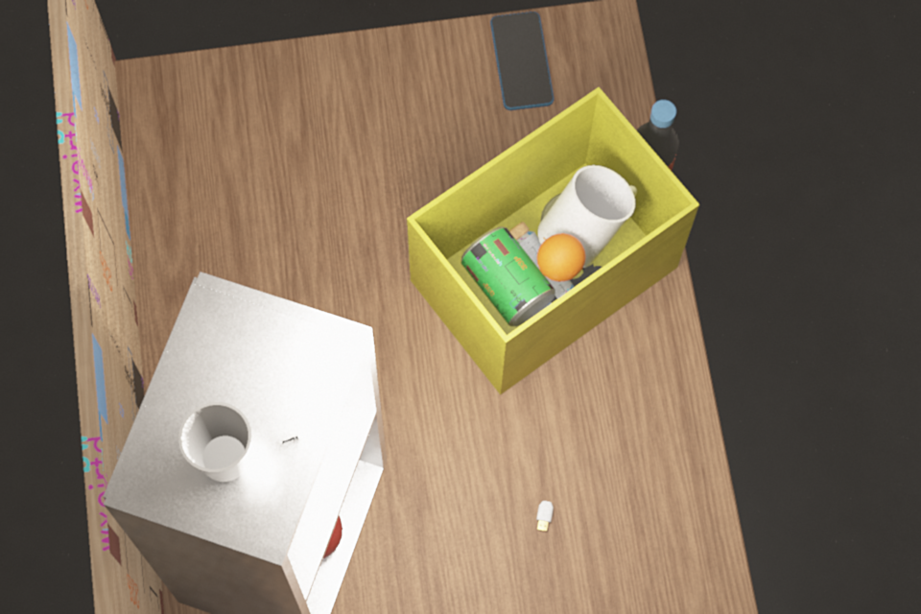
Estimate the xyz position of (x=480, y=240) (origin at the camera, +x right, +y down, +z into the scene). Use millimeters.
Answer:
(25, -84, 2275)

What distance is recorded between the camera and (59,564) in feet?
9.65

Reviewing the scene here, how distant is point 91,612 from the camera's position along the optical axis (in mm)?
2915

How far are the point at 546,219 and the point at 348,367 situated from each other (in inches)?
22.76

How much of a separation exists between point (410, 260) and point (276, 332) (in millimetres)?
534

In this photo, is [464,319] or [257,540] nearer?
[257,540]

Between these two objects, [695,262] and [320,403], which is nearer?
[320,403]

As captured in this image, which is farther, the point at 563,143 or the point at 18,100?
the point at 18,100

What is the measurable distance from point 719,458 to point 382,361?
1.504ft

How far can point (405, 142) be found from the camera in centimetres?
250.5

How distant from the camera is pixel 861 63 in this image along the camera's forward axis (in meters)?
3.25

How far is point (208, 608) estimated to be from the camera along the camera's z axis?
224.8cm

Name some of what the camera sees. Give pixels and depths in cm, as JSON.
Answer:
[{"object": "phone", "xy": [522, 60], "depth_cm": 253.9}, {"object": "cup", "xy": [217, 440], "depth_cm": 180.5}]

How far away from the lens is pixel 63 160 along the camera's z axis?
2060 mm

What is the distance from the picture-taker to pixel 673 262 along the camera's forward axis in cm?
240.6

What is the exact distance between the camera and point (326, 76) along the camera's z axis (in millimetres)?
2538

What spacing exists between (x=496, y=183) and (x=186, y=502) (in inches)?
28.00

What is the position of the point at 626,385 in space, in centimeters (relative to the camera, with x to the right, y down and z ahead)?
(21.9, 10.3, 239.1)
